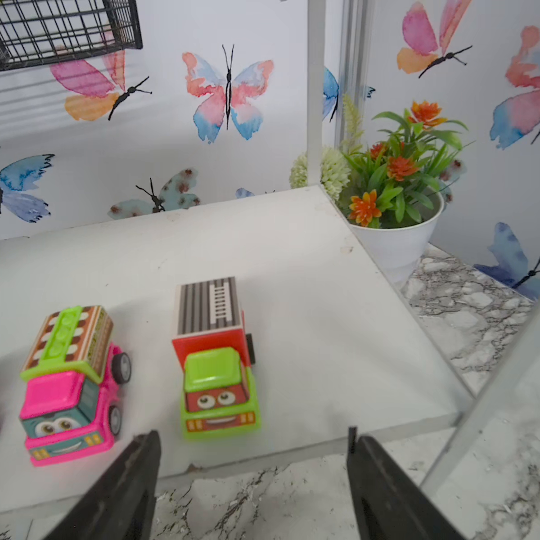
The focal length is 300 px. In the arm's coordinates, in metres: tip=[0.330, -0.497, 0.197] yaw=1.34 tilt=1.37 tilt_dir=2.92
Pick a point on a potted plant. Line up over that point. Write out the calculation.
Potted plant: at (398, 187)
Spot straight below the gripper: (254, 475)
Error right in the image ≈ 0.137 m
Error up in the image ≈ 0.223 m
Image right, in the arm's axes = (cos(yaw), sin(yaw)) = (cos(1.34), sin(1.34)) = (0.229, 0.973)
Image up, in the arm's axes = (-sin(yaw), cos(yaw)) = (-0.973, 0.229)
Move = error right * image right + error up * image up = 0.137 * (0.229, 0.973) + 0.223 * (-0.973, 0.229) = (-0.186, 0.184) m
New position = tip + move = (0.330, -0.497) + (-0.186, 0.184) = (0.144, -0.313) m
Distance to move = sqrt((-0.186)^2 + 0.184^2) = 0.262 m
Already lined up (within 0.02 m)? 0.262 >= 0.02, so no
